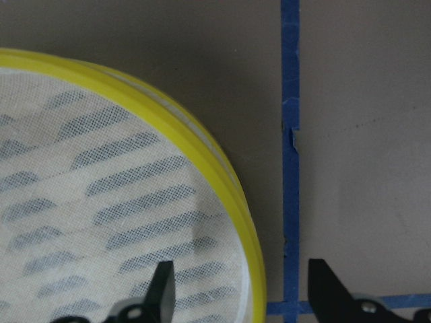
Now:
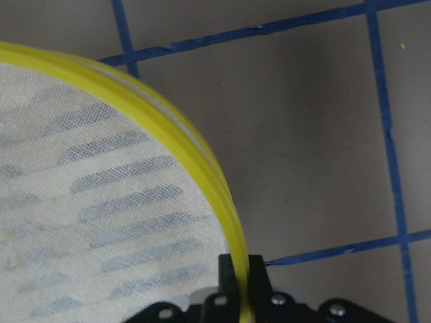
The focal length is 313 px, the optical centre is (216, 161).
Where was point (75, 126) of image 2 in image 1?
moved
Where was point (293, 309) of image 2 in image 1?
on the gripper
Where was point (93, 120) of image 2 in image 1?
moved
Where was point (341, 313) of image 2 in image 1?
on the gripper
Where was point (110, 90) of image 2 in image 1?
moved
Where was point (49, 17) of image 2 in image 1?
out of view
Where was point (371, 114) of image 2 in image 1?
[264, 98]
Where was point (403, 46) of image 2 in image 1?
out of view
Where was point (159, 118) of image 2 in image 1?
moved
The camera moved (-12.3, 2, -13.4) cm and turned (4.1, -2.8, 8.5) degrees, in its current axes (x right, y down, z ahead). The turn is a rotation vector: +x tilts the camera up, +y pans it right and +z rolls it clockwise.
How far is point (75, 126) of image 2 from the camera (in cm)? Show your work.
Same point in image 1: it moved, so can't triangulate
Depth by eye ≈ 14.5 cm
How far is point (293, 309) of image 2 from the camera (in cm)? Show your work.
Same point in image 1: it moves with the camera, so can't triangulate
Depth by eye ≈ 10.8 cm
